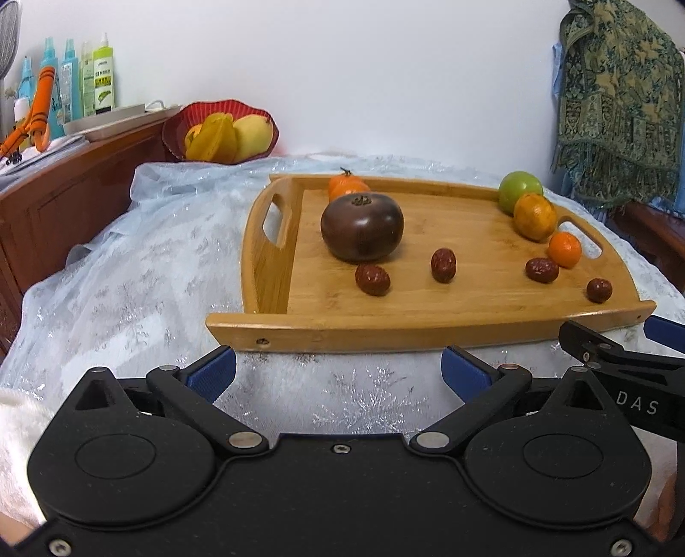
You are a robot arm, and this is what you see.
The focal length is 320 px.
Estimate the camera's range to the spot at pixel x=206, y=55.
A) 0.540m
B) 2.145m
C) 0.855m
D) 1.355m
A) 0.540m
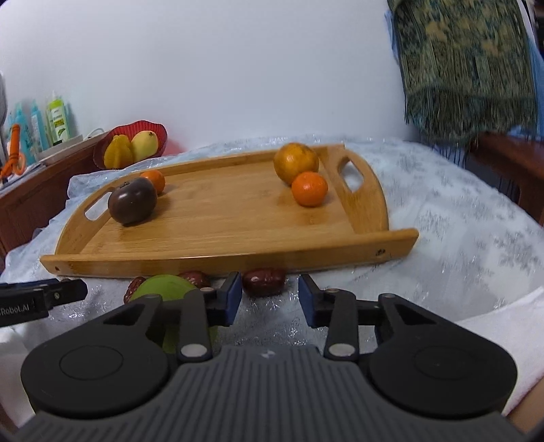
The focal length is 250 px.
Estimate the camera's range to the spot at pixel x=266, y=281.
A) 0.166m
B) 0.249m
A) 0.166m
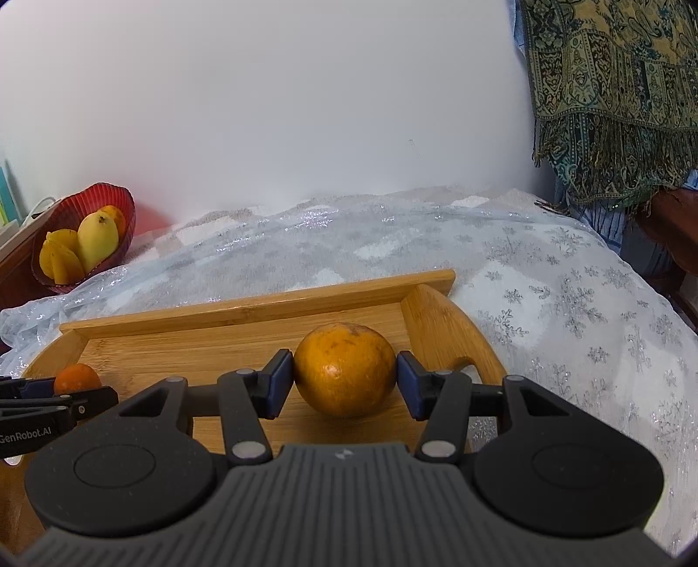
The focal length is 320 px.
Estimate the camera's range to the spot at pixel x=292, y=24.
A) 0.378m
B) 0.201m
A) 0.378m
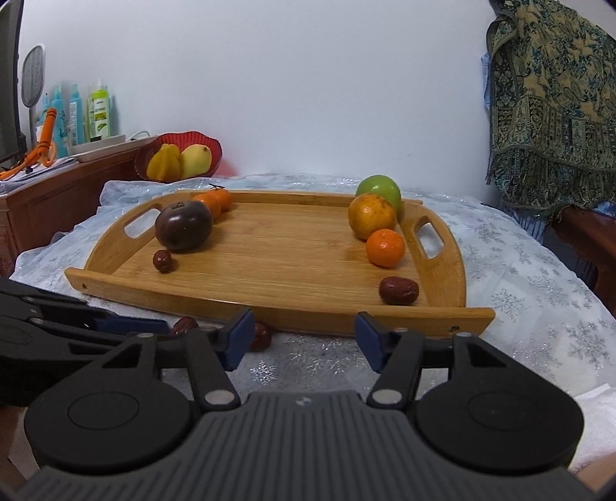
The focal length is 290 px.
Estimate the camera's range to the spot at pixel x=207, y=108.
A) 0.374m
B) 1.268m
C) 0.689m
C) 0.689m
